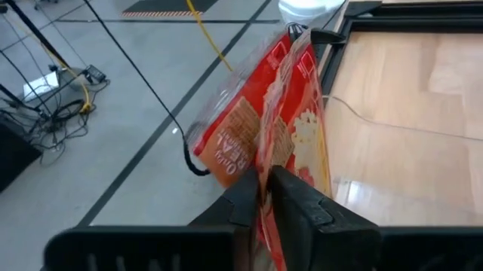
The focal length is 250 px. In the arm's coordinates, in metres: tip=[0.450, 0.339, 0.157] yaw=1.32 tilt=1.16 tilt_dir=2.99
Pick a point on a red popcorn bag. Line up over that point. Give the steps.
Red popcorn bag: at (225, 128)
Going straight down, the gripper lands at: (266, 180)
Offset right in the image ≈ -0.016 m
Offset up in the image ≈ 0.022 m
Image right, in the arm's axes = (cos(yaw), sin(yaw)) = (cos(1.32), sin(1.32)) = (0.248, 0.969)
Image up, in the arm's axes = (-sin(yaw), cos(yaw)) = (-0.969, 0.248)
Move = offset right × image right + offset up × image up = -0.016 × (0.248, 0.969) + 0.022 × (-0.969, 0.248) = (-0.025, -0.010) m
New position = tip + move = (0.450, 0.339) + (-0.025, -0.010) = (0.425, 0.329) m
Distance to move = √((-0.025)² + (-0.010)²) = 0.027 m
Lined up before moving (within 0.02 m)? 0.027 ≥ 0.02, so no
